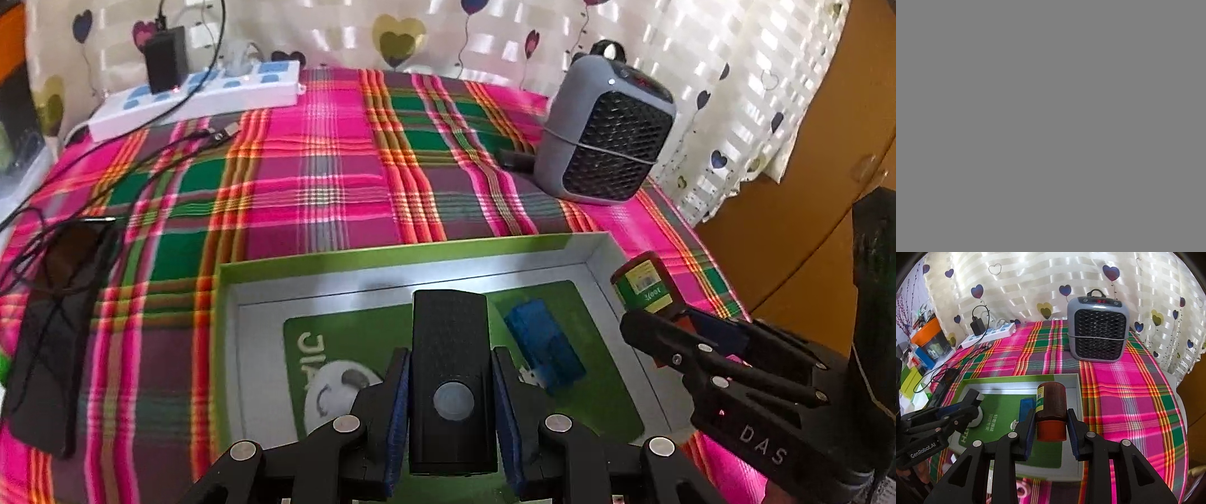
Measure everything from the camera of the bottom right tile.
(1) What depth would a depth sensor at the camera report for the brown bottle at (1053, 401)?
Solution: 10.6 cm
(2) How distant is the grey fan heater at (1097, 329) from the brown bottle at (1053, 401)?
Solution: 15.0 cm
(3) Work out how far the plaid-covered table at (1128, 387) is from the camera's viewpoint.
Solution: 18.7 cm
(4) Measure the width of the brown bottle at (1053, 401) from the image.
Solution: 2.9 cm
